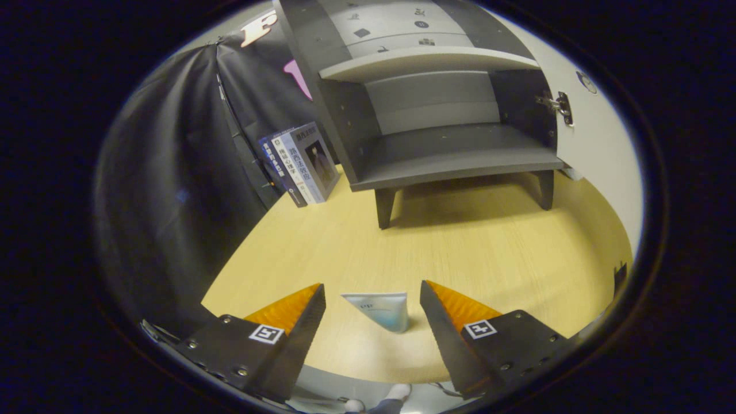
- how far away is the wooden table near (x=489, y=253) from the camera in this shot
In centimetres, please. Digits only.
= 25.1
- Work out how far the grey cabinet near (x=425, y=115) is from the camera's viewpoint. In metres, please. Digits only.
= 0.425
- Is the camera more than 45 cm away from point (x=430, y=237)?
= No
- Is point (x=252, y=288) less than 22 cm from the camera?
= No
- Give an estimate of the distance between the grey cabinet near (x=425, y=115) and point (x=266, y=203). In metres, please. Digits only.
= 0.808
